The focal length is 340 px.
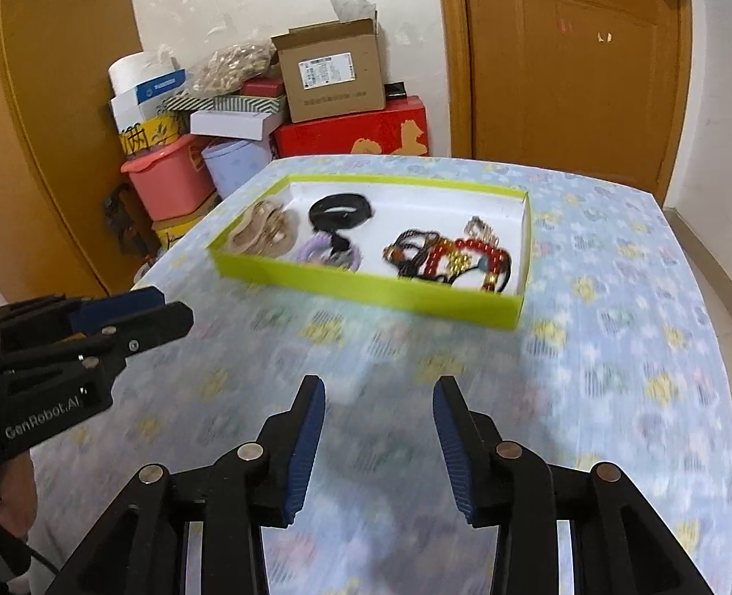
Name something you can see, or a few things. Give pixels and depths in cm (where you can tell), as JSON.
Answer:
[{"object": "purple coil hair tie", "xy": [324, 245]}, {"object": "beige hair clip", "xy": [260, 230], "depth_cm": 29.7}, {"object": "black wristband", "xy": [340, 211], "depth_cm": 32.8}, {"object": "green-walled tray", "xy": [368, 291], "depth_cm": 25.0}]

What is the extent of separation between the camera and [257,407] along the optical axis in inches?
8.21

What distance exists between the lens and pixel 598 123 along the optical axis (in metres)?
0.805

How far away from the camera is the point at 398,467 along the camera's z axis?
0.169 meters

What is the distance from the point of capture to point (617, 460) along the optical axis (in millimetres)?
141

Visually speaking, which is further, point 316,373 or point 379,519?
point 316,373

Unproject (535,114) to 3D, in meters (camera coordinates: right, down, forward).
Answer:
(0.504, -0.551, 0.828)

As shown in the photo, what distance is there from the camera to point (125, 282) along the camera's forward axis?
0.803m

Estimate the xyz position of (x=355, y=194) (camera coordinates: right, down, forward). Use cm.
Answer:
(-1.1, -11.0, 35.4)

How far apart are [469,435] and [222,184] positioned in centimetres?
90.8

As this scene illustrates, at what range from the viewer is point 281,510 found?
63 mm

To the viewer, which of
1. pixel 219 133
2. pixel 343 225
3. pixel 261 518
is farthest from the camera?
pixel 219 133

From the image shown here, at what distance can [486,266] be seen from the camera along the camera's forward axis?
0.257 metres

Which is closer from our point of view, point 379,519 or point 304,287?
point 379,519

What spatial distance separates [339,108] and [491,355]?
775 mm

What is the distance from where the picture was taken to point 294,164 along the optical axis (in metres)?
0.503

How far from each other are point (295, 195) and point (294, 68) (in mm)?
533

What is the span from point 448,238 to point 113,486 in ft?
1.143
